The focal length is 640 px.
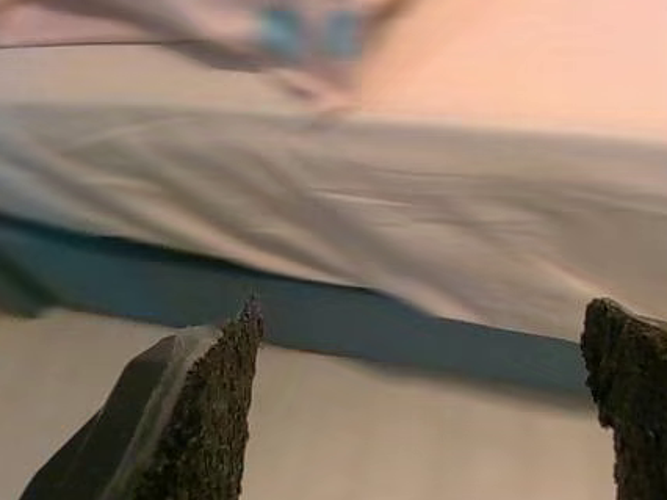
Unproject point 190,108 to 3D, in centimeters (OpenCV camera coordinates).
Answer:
(-10.7, -10.5, 49.3)

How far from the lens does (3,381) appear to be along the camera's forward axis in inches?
35.67

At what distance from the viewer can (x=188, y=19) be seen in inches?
19.05

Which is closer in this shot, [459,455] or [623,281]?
[623,281]

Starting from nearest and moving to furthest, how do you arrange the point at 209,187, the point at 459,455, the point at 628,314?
1. the point at 628,314
2. the point at 209,187
3. the point at 459,455

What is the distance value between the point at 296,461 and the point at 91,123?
461 mm

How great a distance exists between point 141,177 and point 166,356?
498 mm

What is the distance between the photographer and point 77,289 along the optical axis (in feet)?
2.751

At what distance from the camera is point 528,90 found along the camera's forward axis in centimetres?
43.8

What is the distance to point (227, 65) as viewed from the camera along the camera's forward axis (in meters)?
0.490

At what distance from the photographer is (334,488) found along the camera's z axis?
751 mm

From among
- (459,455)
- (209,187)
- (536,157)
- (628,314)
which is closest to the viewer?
(628,314)

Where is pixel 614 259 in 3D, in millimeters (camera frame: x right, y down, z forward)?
(203, 7, 454)

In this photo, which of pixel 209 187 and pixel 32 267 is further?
pixel 32 267

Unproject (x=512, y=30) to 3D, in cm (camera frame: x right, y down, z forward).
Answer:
(13.3, -16.1, 47.5)

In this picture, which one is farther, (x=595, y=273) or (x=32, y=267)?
(x=32, y=267)

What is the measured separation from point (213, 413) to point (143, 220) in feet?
1.750

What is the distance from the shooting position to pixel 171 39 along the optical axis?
507 mm

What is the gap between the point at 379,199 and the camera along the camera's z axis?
0.481 metres

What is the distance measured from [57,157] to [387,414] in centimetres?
47.7

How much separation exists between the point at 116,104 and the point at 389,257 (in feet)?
0.813

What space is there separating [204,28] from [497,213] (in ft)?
0.826

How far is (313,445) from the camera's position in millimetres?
787
